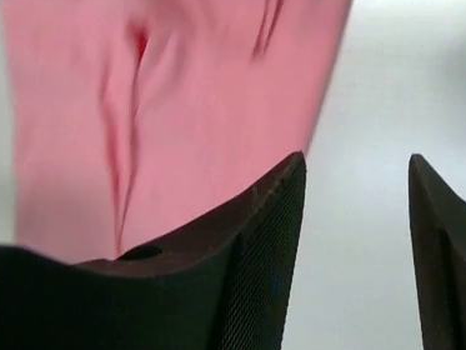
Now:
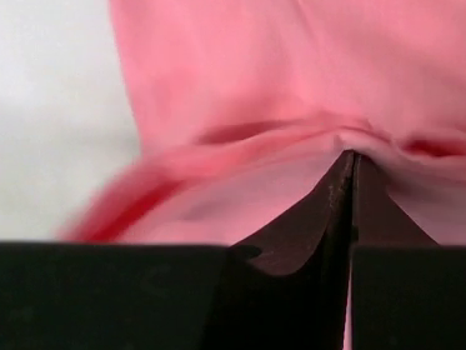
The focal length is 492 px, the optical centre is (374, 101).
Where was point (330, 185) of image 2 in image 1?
on the gripper
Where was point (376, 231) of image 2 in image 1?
on the gripper
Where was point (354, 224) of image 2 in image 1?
on the gripper
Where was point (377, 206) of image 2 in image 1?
on the gripper
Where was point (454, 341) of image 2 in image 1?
on the gripper
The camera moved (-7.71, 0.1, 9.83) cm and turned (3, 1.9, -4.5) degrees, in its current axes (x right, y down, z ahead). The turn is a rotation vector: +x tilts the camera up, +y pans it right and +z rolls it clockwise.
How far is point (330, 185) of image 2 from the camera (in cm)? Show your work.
Same point in image 1: it moves with the camera, so can't triangulate
Depth by eye ≈ 11.6 cm
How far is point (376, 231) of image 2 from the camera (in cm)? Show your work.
Same point in image 1: it moves with the camera, so can't triangulate
Depth by eye ≈ 8.8 cm
